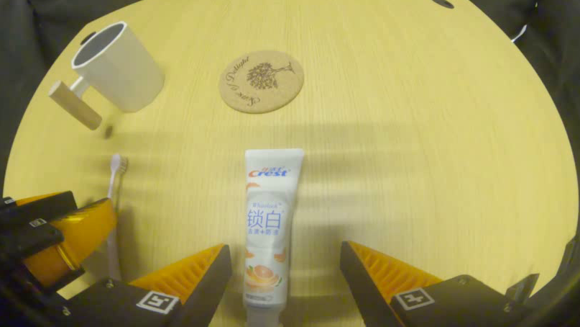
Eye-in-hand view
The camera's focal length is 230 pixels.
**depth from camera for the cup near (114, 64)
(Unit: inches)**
6.1

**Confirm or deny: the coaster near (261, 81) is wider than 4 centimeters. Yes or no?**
yes

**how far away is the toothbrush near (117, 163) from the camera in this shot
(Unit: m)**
0.185

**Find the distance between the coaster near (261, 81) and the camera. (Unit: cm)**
21.9

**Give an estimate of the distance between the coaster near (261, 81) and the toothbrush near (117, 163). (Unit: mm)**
175

